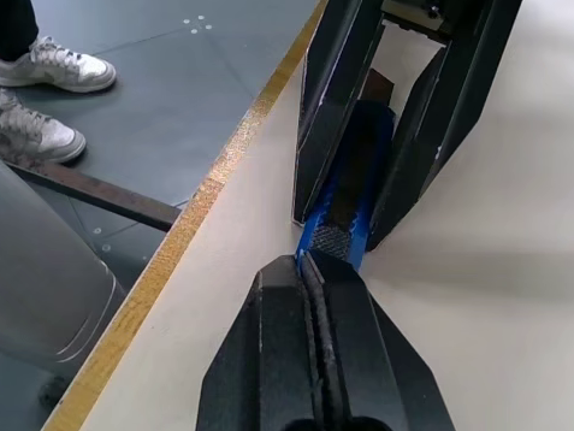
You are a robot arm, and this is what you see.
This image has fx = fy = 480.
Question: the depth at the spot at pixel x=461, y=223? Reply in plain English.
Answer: Approximately 0.129 m.

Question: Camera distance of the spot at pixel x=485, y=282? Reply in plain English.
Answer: It's roughly 0.121 m from the lens.

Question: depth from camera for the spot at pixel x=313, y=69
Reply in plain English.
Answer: Close to 0.107 m.

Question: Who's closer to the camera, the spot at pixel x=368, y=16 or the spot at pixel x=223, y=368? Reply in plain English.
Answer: The spot at pixel x=223, y=368, it seems.

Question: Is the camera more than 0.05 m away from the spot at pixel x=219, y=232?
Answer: Yes.

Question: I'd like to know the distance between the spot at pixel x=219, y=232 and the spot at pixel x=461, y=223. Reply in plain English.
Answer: My estimate is 0.065 m.

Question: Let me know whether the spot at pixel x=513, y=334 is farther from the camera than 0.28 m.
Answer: No.

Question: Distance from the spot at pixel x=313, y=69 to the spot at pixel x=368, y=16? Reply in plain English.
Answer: roughly 0.017 m

